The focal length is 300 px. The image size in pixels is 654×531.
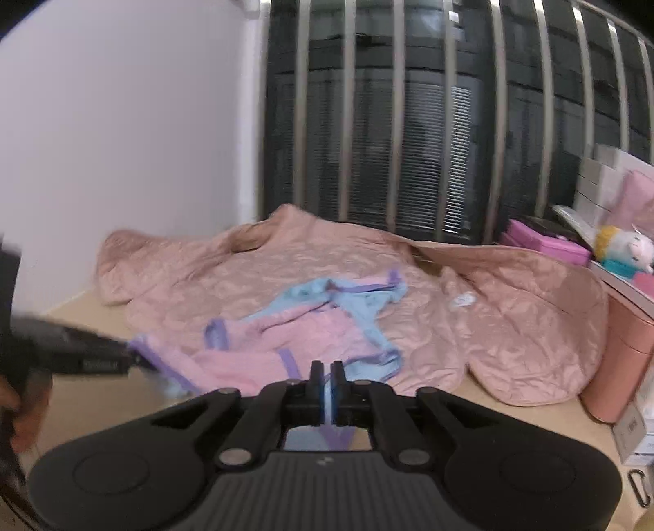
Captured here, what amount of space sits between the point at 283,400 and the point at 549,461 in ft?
0.243

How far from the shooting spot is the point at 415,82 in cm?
66.8

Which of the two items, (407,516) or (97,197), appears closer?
(407,516)

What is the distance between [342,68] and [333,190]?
38.2 cm

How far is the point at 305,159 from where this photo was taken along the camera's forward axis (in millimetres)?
796

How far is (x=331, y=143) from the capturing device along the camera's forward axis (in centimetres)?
77.4

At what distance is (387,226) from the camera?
799 millimetres

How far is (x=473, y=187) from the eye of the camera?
2.445 ft

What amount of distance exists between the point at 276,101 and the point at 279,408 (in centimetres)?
97.8

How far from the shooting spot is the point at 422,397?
84 millimetres

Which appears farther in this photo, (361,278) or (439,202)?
(439,202)

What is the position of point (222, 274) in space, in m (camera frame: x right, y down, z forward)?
(-0.202, -0.040, 0.567)

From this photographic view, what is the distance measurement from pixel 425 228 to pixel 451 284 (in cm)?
33.8

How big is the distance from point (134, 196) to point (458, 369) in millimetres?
735

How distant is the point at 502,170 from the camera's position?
0.624m

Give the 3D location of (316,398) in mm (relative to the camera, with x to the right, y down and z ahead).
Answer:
(-4, 34, 96)

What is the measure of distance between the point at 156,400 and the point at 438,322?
1.223 feet

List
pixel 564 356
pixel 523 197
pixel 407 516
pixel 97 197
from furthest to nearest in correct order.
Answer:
1. pixel 523 197
2. pixel 97 197
3. pixel 564 356
4. pixel 407 516

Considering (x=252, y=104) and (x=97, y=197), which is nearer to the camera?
(x=97, y=197)

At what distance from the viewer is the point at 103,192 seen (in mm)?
501

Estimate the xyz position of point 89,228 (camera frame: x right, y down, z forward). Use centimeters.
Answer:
(-50.2, -14.2, 48.9)

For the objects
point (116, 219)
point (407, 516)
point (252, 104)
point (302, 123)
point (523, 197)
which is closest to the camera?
point (407, 516)

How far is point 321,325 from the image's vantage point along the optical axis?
40.9cm
